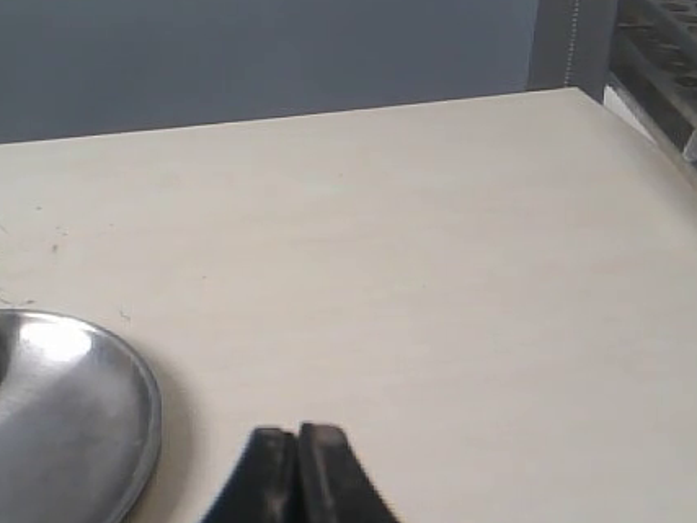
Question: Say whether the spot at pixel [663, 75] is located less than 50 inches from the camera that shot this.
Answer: yes

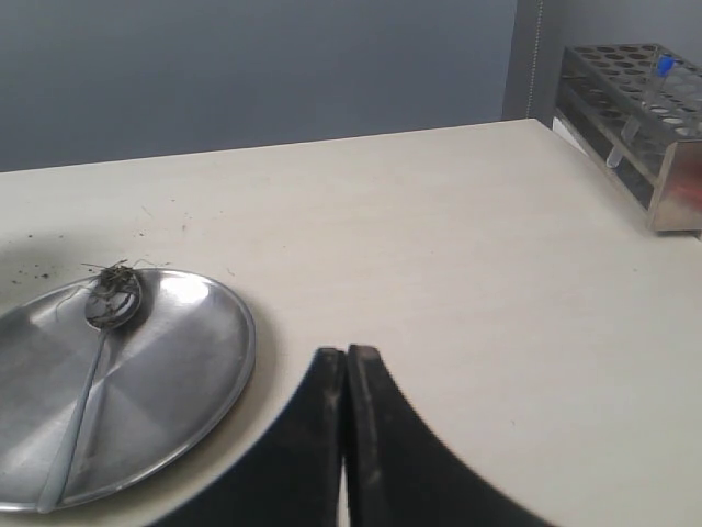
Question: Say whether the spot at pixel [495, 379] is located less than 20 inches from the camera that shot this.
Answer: yes

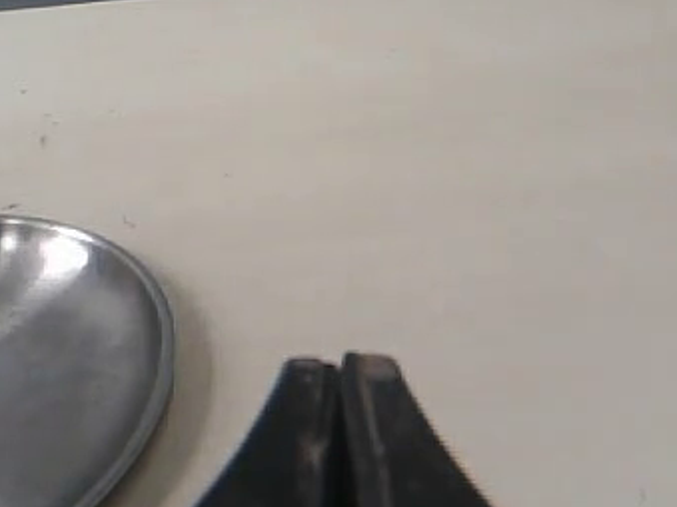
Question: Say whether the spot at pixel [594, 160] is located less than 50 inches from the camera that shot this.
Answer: yes

